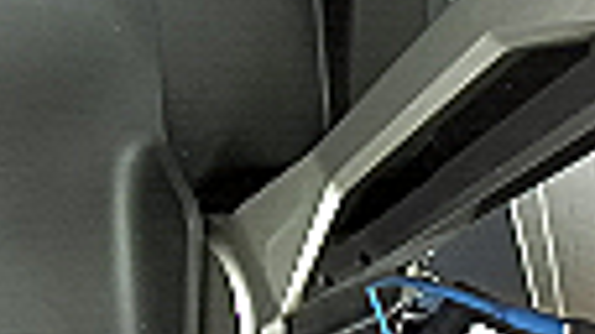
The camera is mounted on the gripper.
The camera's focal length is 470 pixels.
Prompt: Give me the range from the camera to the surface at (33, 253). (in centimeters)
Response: Its depth is about 28.9 centimeters.

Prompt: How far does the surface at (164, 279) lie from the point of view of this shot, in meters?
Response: I'd estimate 0.320 meters.

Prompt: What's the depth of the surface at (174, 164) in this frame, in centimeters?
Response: Approximately 32.0 centimeters.

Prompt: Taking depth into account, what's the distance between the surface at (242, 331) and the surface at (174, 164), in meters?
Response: I'd say 0.119 meters.

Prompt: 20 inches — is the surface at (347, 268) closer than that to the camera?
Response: Yes.

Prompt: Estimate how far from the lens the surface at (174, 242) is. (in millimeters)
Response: Approximately 312 millimeters.

